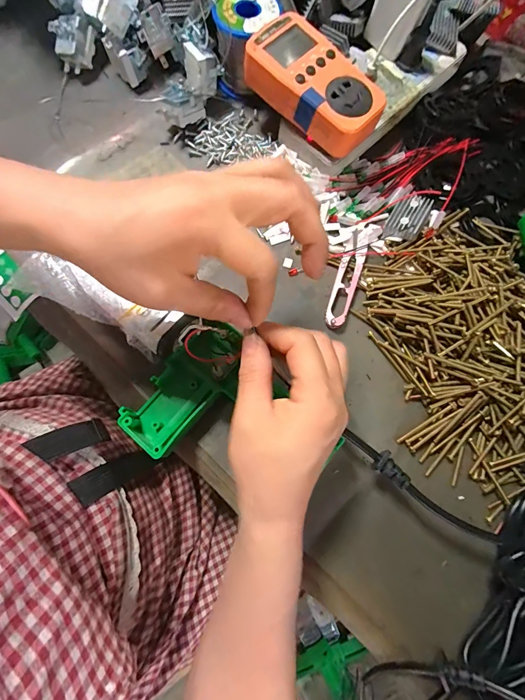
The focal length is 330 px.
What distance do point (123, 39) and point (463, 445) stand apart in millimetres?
500

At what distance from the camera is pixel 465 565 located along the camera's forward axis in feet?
0.88

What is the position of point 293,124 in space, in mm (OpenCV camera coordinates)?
(30, -216, 314)

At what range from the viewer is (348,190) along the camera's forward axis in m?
0.33

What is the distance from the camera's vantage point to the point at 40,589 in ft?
0.57

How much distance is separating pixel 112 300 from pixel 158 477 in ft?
0.67

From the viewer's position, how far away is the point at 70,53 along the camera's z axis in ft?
1.09

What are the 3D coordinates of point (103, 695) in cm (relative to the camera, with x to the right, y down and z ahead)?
(-8.3, 18.0, 17.0)

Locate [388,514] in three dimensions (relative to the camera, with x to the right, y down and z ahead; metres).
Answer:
(0.105, 0.137, 0.273)

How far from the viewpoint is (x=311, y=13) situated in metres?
0.34

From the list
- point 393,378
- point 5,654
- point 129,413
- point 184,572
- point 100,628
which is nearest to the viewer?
point 5,654

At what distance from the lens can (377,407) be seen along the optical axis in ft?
0.95

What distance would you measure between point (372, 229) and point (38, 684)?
0.39m

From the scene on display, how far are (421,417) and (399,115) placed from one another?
0.31 m

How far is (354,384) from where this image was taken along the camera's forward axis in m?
0.30

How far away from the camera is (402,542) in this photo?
0.893 feet

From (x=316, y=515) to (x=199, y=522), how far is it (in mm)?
180

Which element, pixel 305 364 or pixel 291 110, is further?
pixel 291 110

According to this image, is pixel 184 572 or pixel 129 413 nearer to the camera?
pixel 129 413

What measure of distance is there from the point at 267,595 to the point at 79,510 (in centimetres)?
16.8

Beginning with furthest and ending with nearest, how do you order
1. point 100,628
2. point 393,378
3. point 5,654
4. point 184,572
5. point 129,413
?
point 184,572, point 393,378, point 129,413, point 100,628, point 5,654

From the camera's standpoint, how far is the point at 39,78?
35.0 cm

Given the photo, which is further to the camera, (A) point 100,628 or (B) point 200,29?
(B) point 200,29
